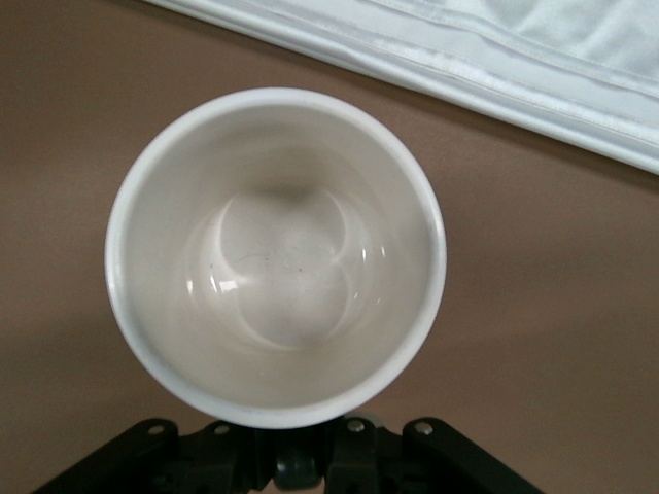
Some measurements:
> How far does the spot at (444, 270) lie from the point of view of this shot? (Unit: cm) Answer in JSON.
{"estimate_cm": 10.9}
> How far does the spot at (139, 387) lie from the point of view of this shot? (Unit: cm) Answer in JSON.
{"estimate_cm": 21.3}
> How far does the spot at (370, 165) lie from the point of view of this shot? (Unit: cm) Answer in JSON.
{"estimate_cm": 12.3}
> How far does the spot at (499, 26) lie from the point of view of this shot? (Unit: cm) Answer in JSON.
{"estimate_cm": 22.0}
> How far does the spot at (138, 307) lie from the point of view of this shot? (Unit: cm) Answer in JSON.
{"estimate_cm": 10.4}
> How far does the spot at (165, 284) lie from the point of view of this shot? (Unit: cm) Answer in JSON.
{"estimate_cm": 12.4}
